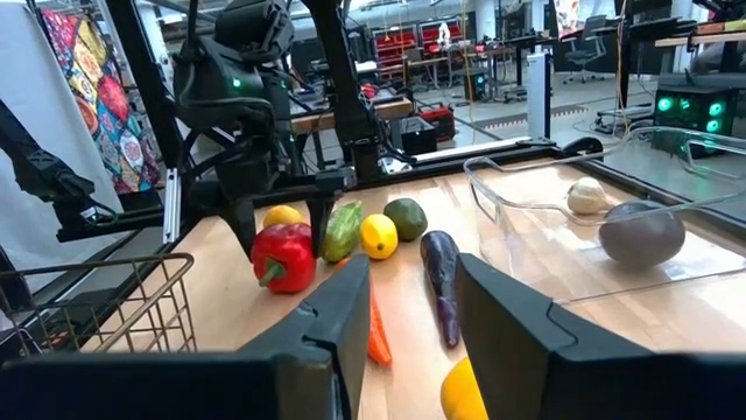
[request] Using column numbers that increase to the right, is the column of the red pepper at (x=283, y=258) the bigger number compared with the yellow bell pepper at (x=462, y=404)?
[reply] no
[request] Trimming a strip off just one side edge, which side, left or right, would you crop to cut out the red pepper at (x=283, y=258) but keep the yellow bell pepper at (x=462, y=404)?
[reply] left
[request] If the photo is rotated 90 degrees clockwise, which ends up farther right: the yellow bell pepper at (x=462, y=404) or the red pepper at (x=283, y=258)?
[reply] the red pepper
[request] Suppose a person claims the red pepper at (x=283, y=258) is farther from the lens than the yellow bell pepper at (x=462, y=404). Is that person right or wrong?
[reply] right
